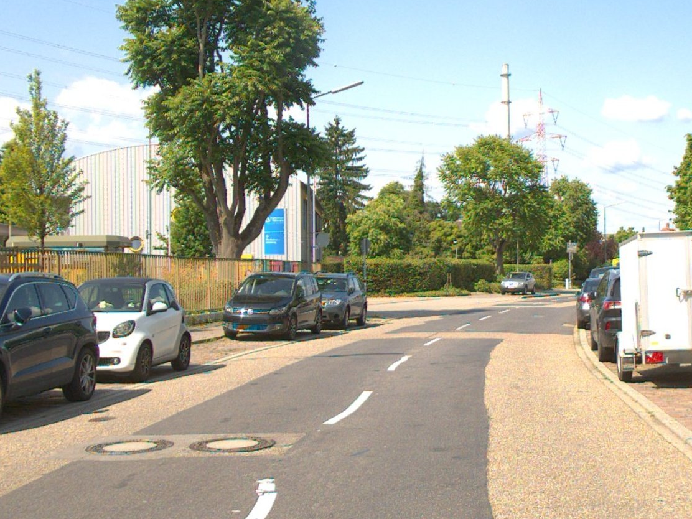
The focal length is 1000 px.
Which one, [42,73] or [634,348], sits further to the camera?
[42,73]

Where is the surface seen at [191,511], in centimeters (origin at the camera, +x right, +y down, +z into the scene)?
(-100, 157, 666)

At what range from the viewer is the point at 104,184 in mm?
66136

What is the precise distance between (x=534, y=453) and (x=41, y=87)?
19.4 meters

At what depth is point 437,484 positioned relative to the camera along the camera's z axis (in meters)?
7.27

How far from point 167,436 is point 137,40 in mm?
27711

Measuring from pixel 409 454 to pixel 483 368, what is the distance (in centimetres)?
827

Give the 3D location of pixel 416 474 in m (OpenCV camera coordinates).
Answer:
(0.54, 1.58, 7.73)

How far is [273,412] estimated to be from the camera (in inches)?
452

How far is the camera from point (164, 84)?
3695cm

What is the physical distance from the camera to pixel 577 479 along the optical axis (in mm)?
7553

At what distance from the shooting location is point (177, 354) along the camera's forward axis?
56.6ft

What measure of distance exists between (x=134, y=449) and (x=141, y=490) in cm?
191

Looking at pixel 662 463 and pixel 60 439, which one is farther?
pixel 60 439

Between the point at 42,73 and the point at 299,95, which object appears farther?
the point at 299,95

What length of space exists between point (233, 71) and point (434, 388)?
73.8 ft

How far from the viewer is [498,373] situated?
15.9 meters

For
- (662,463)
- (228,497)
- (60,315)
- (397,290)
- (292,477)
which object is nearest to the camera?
(228,497)

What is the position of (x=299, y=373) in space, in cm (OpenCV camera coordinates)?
(-76, 178, 1650)

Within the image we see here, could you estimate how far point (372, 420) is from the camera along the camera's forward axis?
10.7m

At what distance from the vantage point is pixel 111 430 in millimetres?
10485

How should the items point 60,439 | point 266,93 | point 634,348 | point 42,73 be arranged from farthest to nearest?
point 266,93, point 42,73, point 634,348, point 60,439

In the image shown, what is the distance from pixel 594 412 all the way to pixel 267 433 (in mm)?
3783
